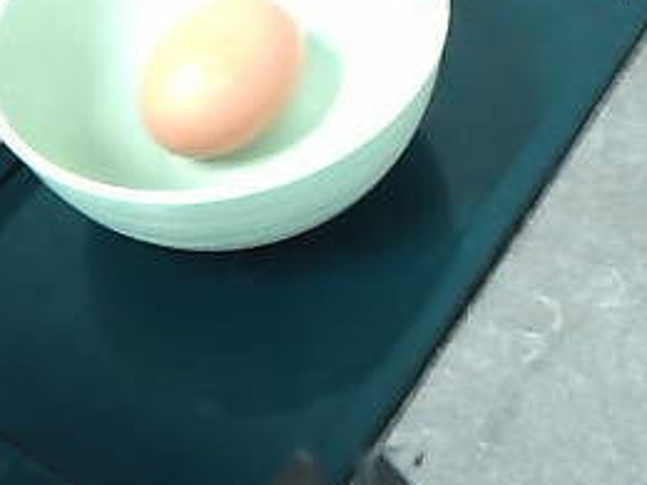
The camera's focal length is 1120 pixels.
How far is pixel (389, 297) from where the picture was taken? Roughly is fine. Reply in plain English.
Pixel (389, 297) is at a depth of 32 centimetres.
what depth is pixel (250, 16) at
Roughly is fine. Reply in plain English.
Pixel (250, 16) sits 35 centimetres from the camera.
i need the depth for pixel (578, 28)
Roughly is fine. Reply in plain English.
From the viewpoint of this photo, pixel (578, 28) is 38 centimetres away.
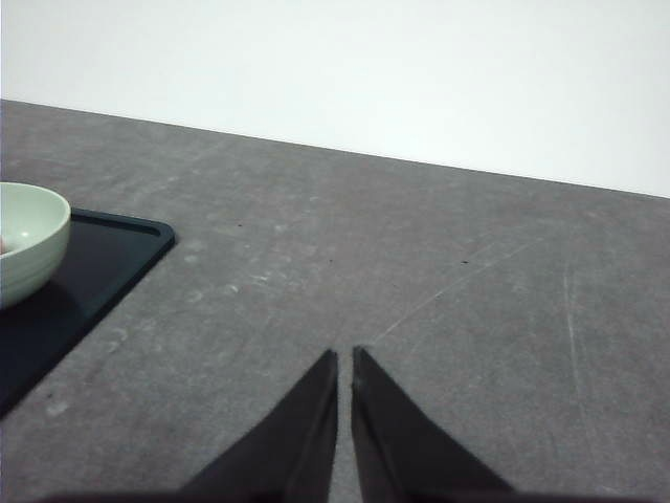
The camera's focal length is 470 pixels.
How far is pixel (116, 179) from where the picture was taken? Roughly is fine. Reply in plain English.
Pixel (116, 179) is at a depth of 54 centimetres.
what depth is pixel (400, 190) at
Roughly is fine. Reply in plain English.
Pixel (400, 190) sits 61 centimetres from the camera.
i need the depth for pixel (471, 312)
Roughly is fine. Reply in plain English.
From the viewpoint of this photo, pixel (471, 312) is 39 centimetres away.
